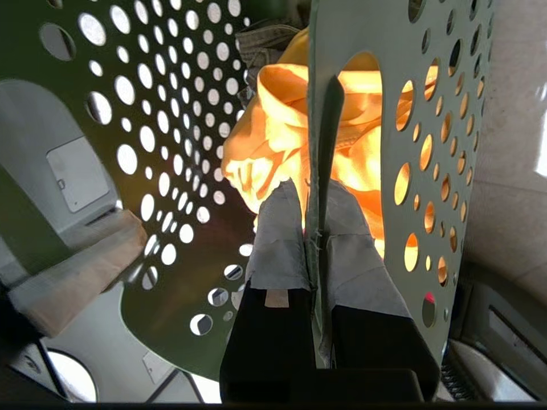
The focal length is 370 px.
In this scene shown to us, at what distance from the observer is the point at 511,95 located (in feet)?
1.360

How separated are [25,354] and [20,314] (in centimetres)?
2.3

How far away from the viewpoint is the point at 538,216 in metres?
0.462

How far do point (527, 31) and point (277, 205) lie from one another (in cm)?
41.5

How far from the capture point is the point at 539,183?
1.457 feet

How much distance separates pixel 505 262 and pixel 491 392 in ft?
0.868

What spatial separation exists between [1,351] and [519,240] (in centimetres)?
56.1

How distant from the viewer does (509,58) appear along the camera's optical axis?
0.398 m

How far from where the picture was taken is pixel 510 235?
19.46 inches

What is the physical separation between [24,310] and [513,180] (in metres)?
0.515

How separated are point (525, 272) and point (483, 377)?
0.884 ft

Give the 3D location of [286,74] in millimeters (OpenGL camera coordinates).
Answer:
(8, 82, -232)

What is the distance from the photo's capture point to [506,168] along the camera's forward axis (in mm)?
456

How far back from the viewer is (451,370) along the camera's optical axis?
0.325 m

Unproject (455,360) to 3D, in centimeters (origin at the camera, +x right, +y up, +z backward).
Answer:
(16.0, -13.7, -31.8)

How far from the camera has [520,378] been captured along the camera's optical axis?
0.983 feet

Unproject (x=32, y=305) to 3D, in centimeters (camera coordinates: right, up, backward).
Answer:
(-11.0, -4.6, -16.7)

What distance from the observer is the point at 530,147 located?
0.431 meters
